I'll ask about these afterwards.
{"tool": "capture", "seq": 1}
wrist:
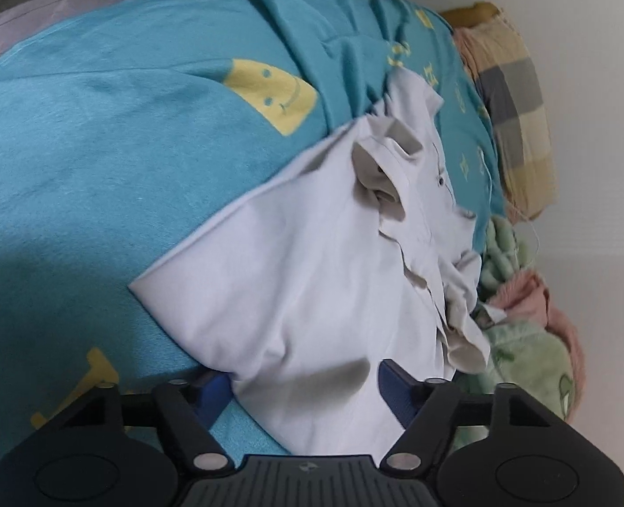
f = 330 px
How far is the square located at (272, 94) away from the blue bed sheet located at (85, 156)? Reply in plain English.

Taking depth into account, the square located at (272, 94) and the blue bed sheet located at (85, 156) are 11.4 cm apart.

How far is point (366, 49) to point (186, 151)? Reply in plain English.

The direct distance between point (366, 49) and point (186, 151) works out to 23.3 cm.

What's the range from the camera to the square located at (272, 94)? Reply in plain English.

In camera coordinates, the square located at (272, 94) has a depth of 17.9 cm.

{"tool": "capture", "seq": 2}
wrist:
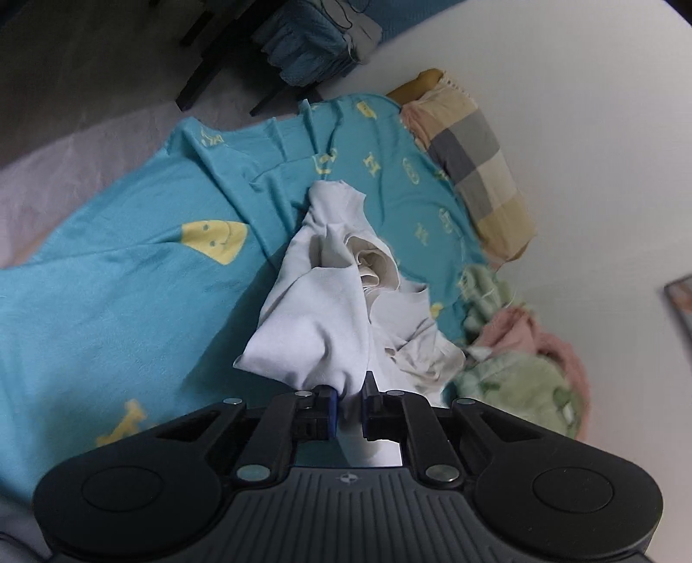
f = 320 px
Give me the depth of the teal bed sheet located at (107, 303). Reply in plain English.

Seen from the camera, the teal bed sheet located at (107, 303) lies at a depth of 19.3 cm.

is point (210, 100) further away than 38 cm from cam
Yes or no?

yes

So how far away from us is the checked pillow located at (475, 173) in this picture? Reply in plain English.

The checked pillow located at (475, 173) lies at roughly 98.5 cm from the camera.

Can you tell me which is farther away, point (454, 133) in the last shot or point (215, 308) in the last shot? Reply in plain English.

Comparing how far point (454, 133) in the last shot and point (215, 308) in the last shot are from the camera, the farther is point (454, 133) in the last shot.

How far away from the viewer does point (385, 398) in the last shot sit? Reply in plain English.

Point (385, 398) in the last shot sits 10.9 cm from the camera.

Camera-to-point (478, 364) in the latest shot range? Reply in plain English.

Point (478, 364) in the latest shot has a depth from the camera of 64.4 cm.

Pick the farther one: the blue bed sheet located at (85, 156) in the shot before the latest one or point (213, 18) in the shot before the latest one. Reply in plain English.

Checking the blue bed sheet located at (85, 156) in the shot before the latest one against point (213, 18) in the shot before the latest one, the farther from the camera turns out to be point (213, 18) in the shot before the latest one.

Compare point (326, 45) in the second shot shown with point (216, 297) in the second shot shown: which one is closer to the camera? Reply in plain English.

Weighing point (326, 45) in the second shot shown against point (216, 297) in the second shot shown for camera distance, the nearer is point (216, 297) in the second shot shown.

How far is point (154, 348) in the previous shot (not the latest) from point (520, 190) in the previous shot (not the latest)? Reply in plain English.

The distance separating point (154, 348) in the previous shot (not the latest) and point (520, 190) in the previous shot (not the latest) is roughly 117.6 cm.

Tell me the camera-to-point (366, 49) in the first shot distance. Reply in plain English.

Relative to the camera, point (366, 49) in the first shot sits at a depth of 27.7 cm.

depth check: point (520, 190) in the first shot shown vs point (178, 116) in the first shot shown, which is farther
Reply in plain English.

Between point (520, 190) in the first shot shown and point (178, 116) in the first shot shown, the greater distance from the camera belongs to point (520, 190) in the first shot shown.

